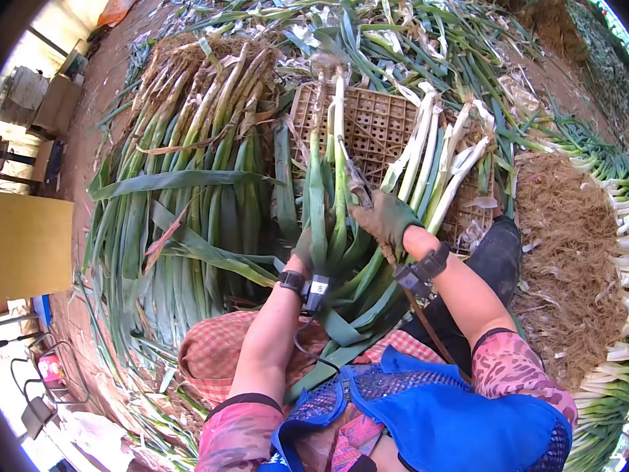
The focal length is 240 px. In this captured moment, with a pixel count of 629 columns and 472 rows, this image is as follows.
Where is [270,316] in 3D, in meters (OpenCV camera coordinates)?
(-0.073, 0.130, 0.375)

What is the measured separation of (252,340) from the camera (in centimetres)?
34.3

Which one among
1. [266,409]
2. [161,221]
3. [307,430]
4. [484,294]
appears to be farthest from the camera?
[161,221]

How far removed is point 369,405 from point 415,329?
0.268 m

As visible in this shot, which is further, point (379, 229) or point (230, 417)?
point (379, 229)

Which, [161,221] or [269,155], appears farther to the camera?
[269,155]

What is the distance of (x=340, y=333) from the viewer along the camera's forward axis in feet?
1.366

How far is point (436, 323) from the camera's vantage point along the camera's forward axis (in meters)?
0.378

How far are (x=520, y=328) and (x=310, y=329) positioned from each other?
2.695 feet

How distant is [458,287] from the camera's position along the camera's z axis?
313mm

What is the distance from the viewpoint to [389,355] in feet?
1.059

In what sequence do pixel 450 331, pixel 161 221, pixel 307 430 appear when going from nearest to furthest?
pixel 307 430 → pixel 450 331 → pixel 161 221

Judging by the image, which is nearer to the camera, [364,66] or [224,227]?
[224,227]

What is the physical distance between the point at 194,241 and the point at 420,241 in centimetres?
43.2

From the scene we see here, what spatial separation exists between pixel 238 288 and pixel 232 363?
0.259 metres

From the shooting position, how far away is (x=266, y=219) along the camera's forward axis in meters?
0.600

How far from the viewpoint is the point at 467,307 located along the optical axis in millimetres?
305

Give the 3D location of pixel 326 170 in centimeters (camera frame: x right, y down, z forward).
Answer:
(2.7, -15.0, 54.2)

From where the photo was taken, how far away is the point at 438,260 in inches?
12.99

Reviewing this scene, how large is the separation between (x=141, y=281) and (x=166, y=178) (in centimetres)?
25.8

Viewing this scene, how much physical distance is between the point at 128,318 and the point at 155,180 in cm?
36.0

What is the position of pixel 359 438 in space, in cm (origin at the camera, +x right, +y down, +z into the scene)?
(4.0, 19.4, 16.8)

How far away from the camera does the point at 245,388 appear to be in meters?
0.281
